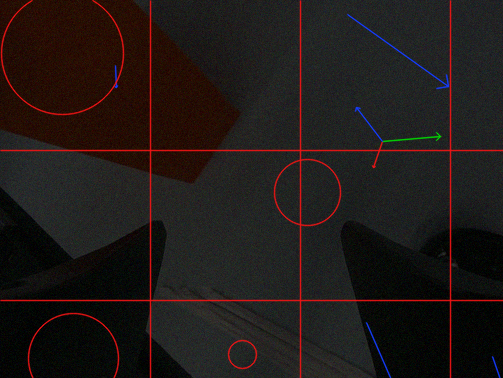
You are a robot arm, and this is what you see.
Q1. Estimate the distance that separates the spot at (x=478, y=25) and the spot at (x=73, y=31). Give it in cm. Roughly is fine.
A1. 38

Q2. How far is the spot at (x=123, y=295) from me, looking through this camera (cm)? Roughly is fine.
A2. 10

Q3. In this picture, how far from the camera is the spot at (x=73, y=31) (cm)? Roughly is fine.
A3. 18

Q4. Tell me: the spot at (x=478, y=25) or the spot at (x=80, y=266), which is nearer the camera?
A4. spot at (x=80, y=266)

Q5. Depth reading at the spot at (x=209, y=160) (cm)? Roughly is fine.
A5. 39

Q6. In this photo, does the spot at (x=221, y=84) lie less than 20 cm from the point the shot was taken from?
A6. no

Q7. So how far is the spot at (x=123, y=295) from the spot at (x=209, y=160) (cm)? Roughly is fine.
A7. 30

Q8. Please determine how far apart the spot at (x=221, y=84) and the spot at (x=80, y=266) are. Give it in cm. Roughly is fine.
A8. 35

